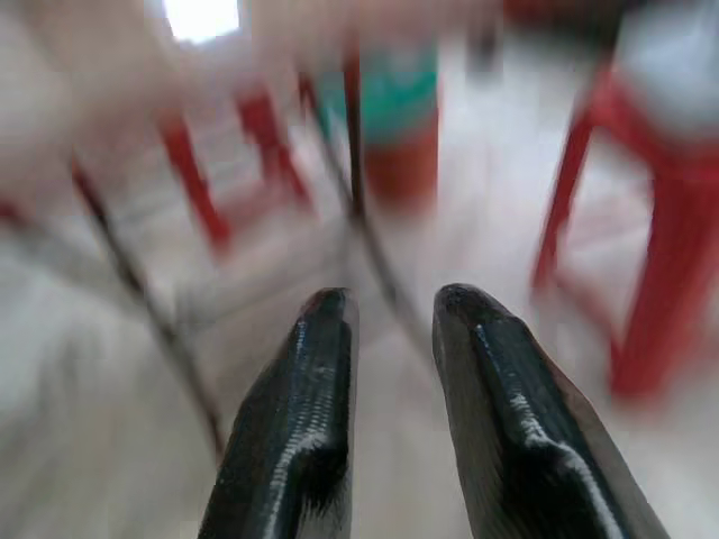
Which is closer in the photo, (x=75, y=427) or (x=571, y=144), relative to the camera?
(x=571, y=144)

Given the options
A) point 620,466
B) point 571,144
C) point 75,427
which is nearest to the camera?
point 620,466

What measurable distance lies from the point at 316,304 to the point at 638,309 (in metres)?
0.821

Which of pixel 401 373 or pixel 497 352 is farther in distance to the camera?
pixel 401 373

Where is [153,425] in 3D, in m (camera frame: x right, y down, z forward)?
(-0.399, 0.308, 0.885)

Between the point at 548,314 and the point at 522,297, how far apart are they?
0.061 m

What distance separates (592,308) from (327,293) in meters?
0.874

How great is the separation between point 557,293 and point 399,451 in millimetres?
439

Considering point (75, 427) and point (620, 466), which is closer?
point (620, 466)

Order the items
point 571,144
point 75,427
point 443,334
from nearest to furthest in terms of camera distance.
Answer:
point 443,334
point 571,144
point 75,427

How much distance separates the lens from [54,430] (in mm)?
924

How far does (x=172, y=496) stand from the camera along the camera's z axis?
0.808m

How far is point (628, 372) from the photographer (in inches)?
31.85

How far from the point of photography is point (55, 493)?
2.777 feet

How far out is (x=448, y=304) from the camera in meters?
0.091

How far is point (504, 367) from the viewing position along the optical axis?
2.57 inches

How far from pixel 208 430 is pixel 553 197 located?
773mm

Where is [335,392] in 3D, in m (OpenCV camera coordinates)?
(-0.003, 0.017, 0.063)

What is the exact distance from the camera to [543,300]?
89.4cm

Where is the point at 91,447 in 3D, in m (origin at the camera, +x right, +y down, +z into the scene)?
(-0.520, 0.352, 0.883)

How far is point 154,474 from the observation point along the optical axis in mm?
832

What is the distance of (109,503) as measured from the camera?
817mm

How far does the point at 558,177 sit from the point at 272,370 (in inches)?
32.57
